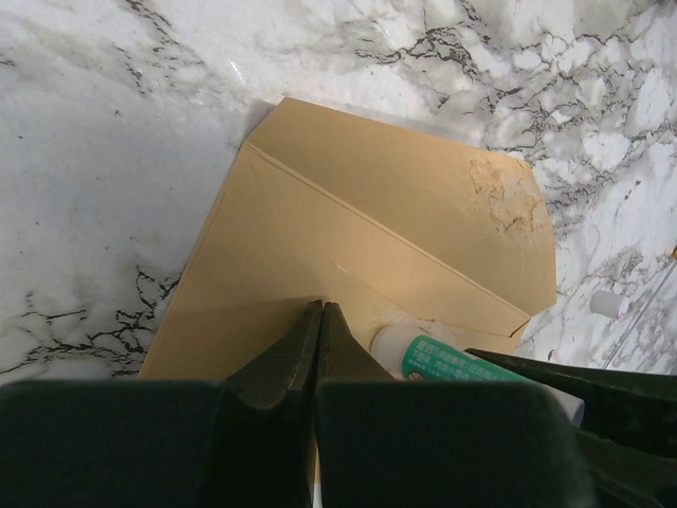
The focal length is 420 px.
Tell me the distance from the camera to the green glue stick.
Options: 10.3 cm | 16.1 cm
16.1 cm
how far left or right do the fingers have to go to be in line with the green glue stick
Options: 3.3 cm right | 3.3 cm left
3.3 cm right
